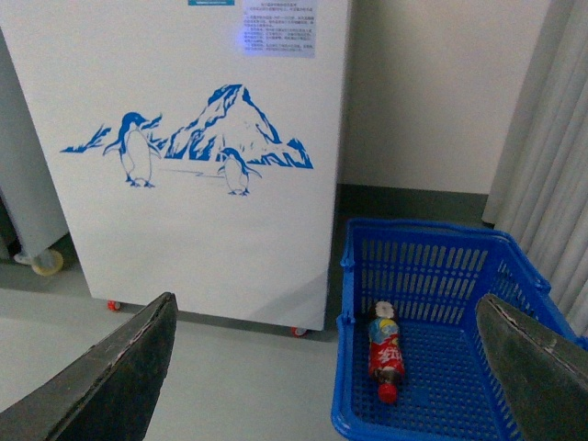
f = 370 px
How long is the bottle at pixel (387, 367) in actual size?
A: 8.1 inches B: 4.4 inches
A

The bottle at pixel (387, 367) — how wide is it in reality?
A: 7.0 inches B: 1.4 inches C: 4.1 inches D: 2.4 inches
D

